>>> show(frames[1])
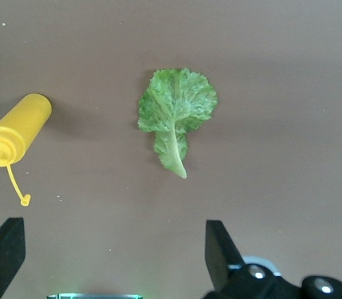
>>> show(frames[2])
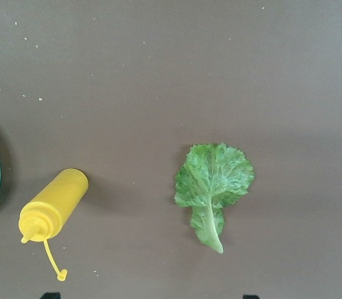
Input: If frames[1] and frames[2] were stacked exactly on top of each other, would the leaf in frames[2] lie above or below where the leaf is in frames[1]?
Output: below
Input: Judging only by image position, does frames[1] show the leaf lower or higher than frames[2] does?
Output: higher
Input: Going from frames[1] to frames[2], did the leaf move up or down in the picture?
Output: down
